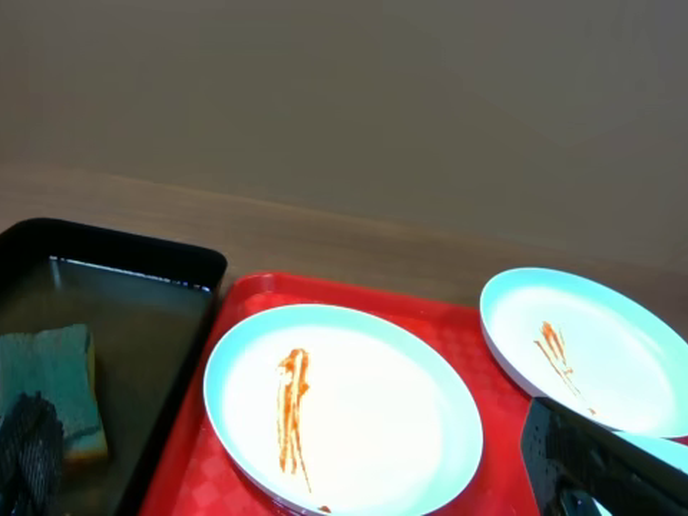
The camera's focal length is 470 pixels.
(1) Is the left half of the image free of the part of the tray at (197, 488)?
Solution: No.
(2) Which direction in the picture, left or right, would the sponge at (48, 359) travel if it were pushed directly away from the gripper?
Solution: Left.
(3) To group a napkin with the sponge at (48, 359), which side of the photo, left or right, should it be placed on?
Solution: Left.
